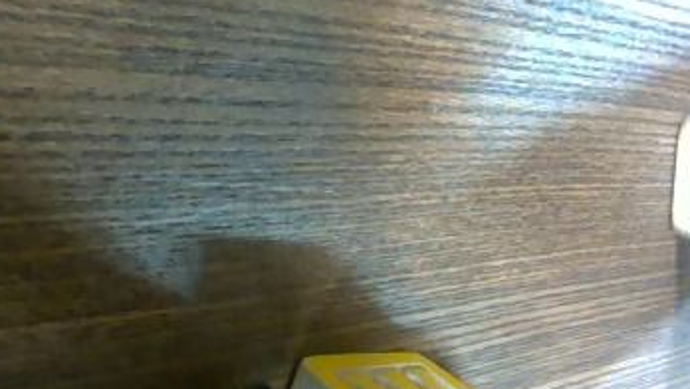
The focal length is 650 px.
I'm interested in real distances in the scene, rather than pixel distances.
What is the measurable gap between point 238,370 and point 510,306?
0.211 ft

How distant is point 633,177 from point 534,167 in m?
0.036

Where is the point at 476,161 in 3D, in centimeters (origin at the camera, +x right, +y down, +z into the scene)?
(2.2, -0.6, 11.6)

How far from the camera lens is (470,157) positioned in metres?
0.114

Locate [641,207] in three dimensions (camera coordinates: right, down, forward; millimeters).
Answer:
(66, 3, 159)

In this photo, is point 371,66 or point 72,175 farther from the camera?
point 371,66

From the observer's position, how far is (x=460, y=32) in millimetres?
103

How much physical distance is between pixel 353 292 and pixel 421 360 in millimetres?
22

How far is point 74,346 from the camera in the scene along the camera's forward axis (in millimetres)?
78

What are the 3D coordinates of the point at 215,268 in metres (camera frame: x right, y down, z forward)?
(-0.018, 0.010, 0.088)

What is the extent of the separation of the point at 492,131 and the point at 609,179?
0.043 m

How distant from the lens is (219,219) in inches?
3.38

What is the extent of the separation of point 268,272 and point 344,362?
2.3 cm

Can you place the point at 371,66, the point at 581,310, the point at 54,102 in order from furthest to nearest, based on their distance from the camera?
the point at 581,310
the point at 371,66
the point at 54,102

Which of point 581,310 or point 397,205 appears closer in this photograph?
point 397,205

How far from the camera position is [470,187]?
0.117m

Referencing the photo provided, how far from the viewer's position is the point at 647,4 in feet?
0.433

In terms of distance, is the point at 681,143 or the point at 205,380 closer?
the point at 205,380

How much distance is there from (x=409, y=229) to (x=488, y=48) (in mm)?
32

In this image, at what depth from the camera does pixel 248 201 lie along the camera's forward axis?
0.289 ft

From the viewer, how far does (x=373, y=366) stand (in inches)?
4.31

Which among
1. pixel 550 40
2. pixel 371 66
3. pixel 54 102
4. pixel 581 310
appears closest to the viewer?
pixel 54 102

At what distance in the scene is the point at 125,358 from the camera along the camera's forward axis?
0.084 m
